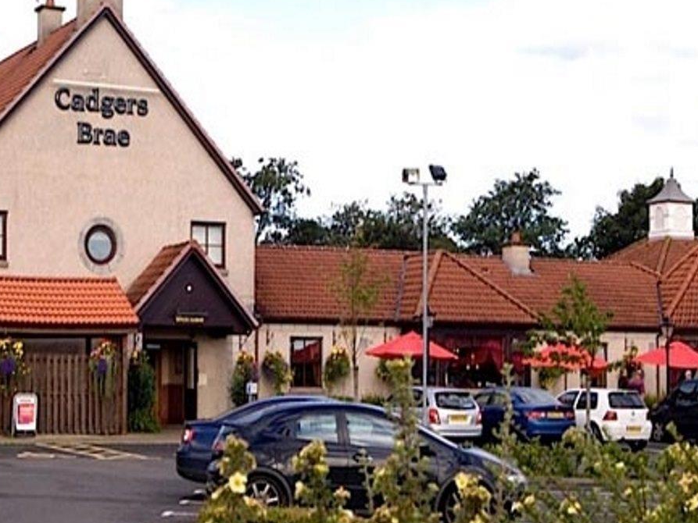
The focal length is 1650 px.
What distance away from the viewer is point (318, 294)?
158ft

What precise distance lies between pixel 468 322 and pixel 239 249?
7.12 m

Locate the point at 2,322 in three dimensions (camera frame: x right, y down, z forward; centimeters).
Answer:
(-824, 146, 3929)

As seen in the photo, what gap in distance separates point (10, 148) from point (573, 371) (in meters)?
16.7

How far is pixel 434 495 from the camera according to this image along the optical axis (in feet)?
22.5

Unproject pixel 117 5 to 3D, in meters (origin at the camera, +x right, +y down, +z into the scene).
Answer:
(-6.11, -6.76, 43.60)

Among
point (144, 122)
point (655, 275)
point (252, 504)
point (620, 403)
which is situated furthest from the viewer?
point (655, 275)

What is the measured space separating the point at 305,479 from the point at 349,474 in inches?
546

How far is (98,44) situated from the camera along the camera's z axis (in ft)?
141

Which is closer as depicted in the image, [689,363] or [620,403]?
[620,403]

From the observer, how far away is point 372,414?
69.0 ft

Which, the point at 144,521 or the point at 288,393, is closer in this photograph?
the point at 144,521

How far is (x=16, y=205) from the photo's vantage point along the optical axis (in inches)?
1656

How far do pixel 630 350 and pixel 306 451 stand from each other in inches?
1829

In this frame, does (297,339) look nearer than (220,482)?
No

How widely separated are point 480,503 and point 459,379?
42.1 meters

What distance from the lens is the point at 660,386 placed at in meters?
52.2

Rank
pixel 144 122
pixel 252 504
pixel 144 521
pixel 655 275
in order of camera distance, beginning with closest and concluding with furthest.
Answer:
pixel 252 504 < pixel 144 521 < pixel 144 122 < pixel 655 275

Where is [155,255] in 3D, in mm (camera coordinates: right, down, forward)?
(-5134, -156, 43891)

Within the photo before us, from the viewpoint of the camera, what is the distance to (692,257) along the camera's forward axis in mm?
55504

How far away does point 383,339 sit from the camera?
47849mm

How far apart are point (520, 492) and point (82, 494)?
17.7m

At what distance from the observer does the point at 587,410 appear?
29.3 meters
